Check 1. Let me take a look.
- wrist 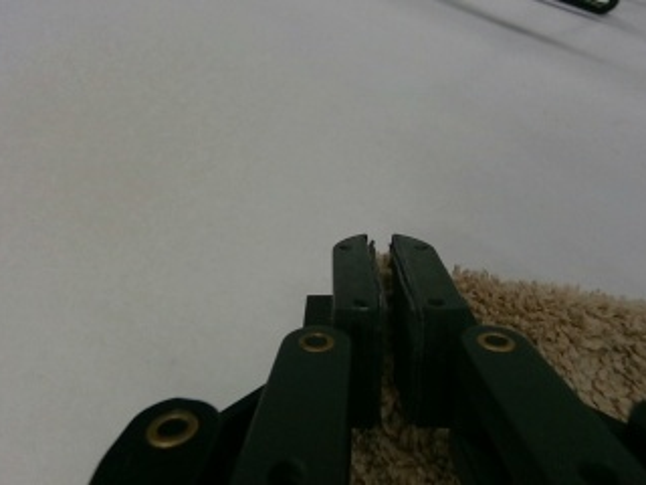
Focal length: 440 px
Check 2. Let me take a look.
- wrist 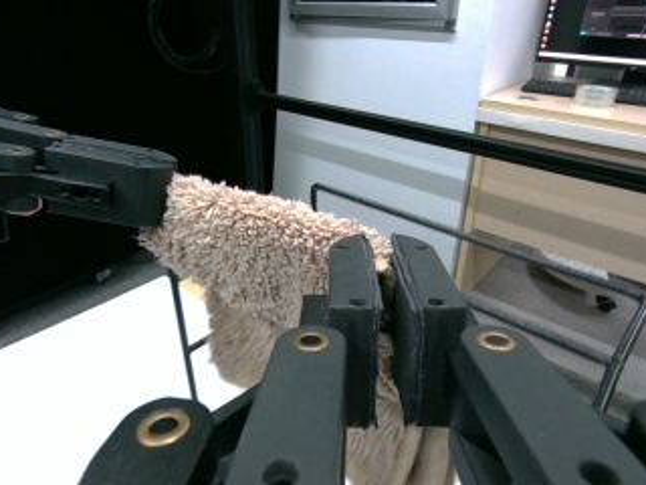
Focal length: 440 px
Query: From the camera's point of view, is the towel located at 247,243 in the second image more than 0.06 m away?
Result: Yes.
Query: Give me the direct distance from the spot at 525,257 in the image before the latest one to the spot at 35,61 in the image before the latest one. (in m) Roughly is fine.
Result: About 0.26 m.
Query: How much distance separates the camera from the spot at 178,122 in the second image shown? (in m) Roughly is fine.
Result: About 1.51 m.
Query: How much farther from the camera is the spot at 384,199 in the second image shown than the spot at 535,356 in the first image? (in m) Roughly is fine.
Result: 1.51 m.
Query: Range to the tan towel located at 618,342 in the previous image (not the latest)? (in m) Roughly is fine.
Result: About 0.10 m.
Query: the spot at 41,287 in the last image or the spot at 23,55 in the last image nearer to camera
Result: The spot at 23,55 in the last image.
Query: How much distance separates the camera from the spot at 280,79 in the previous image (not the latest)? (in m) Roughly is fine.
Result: About 0.20 m.
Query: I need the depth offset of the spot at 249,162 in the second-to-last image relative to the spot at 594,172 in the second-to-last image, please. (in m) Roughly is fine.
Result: About 0.03 m.
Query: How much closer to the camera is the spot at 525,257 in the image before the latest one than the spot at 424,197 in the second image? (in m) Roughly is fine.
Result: 1.33 m.
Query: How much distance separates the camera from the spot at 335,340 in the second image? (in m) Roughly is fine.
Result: About 0.07 m.
